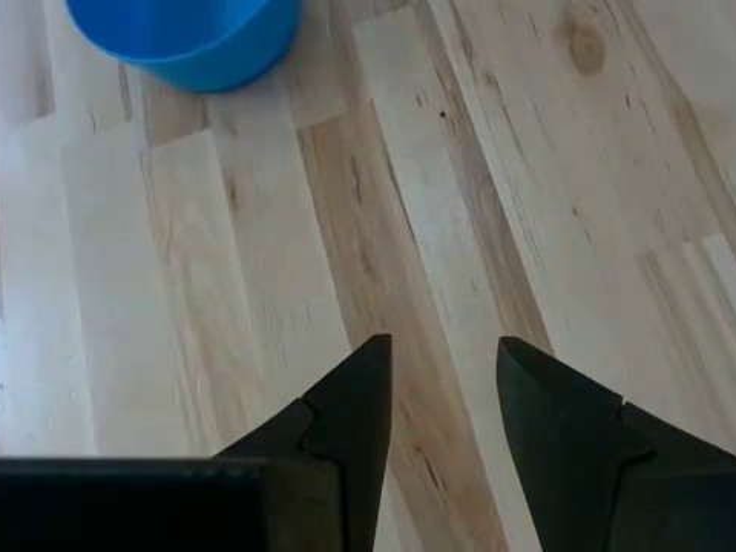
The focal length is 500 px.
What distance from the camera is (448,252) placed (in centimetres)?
23.7

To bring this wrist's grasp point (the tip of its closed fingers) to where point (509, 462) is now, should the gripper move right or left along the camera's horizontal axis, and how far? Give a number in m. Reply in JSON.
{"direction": "right", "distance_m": 0.044}

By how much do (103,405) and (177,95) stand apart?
17.3cm

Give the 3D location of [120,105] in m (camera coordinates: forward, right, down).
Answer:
(0.297, -0.143, -0.099)

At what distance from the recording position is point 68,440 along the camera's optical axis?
259 mm

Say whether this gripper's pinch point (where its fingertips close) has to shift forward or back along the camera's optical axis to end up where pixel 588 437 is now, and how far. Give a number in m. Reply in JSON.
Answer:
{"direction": "back", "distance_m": 0.044}

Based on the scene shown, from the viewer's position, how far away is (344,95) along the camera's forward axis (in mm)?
267

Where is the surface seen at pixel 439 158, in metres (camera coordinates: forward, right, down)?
(0.248, 0.036, -0.059)

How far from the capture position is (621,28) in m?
0.241

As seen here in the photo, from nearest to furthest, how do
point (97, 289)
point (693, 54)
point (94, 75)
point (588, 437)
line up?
point (588, 437) < point (693, 54) < point (97, 289) < point (94, 75)

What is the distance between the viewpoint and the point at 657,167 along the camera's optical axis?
22.3 cm

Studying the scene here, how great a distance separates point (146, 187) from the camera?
0.281m

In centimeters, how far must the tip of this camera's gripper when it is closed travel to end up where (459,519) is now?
13.6

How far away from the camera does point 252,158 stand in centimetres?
27.1

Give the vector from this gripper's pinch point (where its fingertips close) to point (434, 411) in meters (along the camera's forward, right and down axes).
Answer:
(0.115, 0.012, 0.041)

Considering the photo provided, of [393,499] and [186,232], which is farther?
[186,232]

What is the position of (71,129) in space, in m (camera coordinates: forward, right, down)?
(0.301, -0.172, -0.085)

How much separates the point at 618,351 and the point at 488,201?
9.1 cm

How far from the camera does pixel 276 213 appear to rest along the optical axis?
26.1cm

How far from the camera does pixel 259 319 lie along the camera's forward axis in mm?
250

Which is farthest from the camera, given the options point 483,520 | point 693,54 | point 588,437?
point 693,54

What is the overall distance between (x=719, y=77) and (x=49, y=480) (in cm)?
29.1

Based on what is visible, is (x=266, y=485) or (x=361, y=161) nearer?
(x=266, y=485)

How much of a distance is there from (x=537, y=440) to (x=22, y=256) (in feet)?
1.000

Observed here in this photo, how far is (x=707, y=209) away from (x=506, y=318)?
10.4cm

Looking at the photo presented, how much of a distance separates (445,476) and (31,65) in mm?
339

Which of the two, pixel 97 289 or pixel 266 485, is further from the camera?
pixel 97 289
